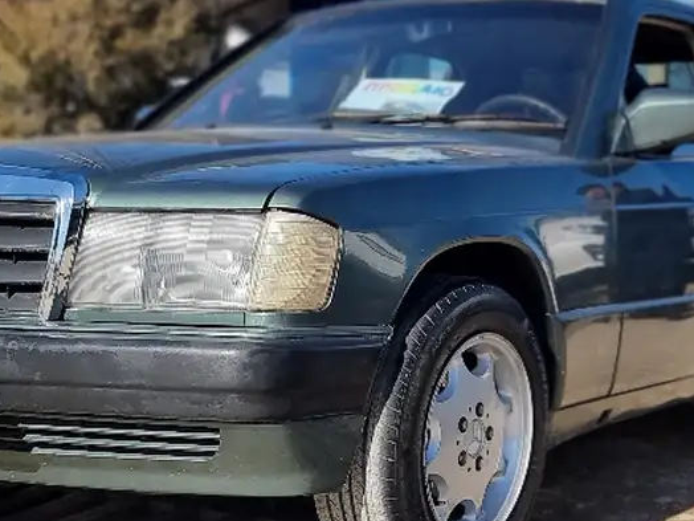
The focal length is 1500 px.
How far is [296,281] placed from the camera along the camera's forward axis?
112 inches

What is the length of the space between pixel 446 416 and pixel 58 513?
140cm

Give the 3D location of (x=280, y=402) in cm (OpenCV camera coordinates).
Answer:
(-12, 26, 277)

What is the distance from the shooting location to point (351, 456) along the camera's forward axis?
2.93m

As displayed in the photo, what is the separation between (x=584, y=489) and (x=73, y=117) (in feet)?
23.8

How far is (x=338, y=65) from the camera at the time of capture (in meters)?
4.45

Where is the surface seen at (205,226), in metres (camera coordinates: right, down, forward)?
(-0.27, -0.07, 2.91)

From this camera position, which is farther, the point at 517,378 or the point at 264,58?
the point at 264,58

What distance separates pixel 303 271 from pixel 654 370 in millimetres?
1490

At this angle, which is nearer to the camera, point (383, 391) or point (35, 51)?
point (383, 391)

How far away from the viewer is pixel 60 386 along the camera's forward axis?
9.52ft

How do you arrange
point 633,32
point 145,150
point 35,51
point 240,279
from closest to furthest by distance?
point 240,279
point 145,150
point 633,32
point 35,51

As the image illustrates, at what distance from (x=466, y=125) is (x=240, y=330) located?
1351mm

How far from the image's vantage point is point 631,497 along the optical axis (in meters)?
4.32

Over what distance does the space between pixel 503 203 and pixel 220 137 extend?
800mm

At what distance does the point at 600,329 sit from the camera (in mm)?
3662

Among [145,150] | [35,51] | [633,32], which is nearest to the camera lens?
[145,150]

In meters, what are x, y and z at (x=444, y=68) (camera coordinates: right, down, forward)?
(0.28, -0.55, 4.27)

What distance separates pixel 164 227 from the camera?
2940 mm

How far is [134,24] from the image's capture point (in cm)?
1115

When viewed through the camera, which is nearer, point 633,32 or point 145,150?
point 145,150

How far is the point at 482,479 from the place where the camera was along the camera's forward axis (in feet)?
11.0

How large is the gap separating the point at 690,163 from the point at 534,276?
95cm
